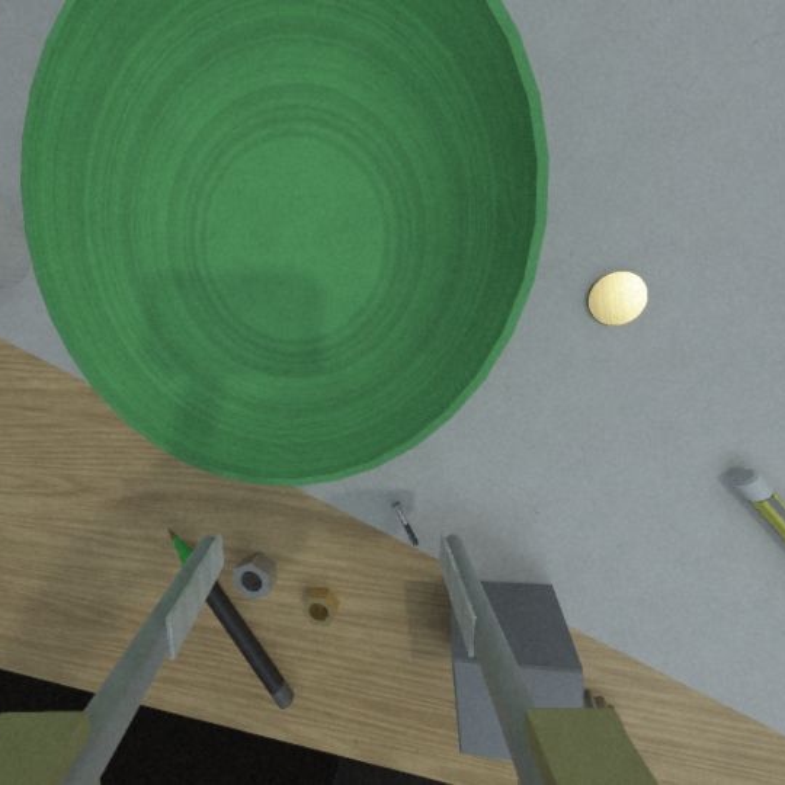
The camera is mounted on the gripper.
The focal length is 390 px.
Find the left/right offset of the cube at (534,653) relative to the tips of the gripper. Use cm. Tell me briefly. Roughly 7.5 centimeters right.
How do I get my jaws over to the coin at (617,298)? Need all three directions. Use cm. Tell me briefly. Looks like 10.7 centimeters right, 8.9 centimeters up and 2.2 centimeters forward.
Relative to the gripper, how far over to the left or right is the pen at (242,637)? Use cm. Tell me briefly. For the pen at (242,637): 5.5 centimeters left.
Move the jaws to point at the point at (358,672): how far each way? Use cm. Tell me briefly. 1.0 centimeters right and 10.9 centimeters down, then it's aligned.
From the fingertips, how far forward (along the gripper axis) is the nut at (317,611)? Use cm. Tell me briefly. I'd say 5.0 centimeters.
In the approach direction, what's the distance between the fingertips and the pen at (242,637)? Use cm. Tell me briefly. 5.5 centimeters in the pointing direction.
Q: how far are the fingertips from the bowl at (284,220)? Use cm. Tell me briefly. About 13.4 centimeters straight-line.
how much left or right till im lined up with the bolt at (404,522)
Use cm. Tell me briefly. 3.2 centimeters right or so.
